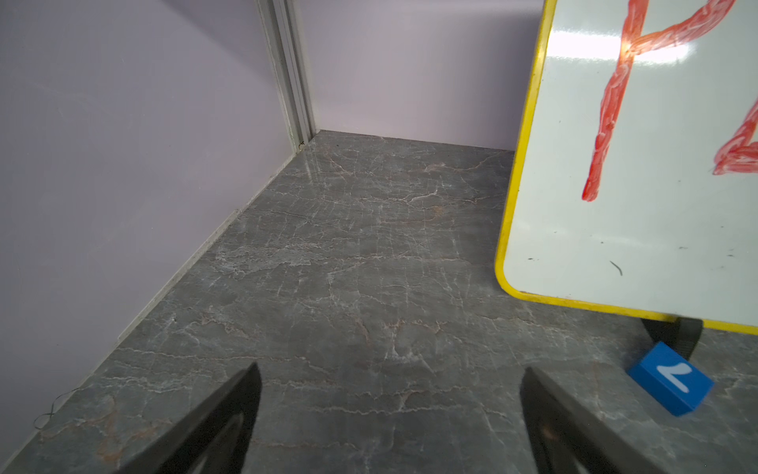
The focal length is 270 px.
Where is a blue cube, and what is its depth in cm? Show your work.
Position in the image: (667, 376)
Edges: (655, 398), (687, 361)
Size in pixels = √((687 - 655)² + (398 - 361)²) = 49 px
Real size ≈ 2.8 cm
Distance from the camera = focal length × real size / size in pixels = 270 × 2.8 / 49 = 15.4 cm
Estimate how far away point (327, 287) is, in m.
0.23
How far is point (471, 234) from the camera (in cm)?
27.2
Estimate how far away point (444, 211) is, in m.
0.30
